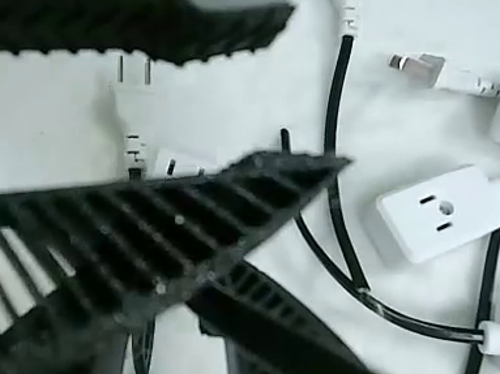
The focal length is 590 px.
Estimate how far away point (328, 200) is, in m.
0.252
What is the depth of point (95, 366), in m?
0.098
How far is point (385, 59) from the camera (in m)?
0.289
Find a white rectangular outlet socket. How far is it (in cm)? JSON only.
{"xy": [437, 211], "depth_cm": 22.7}
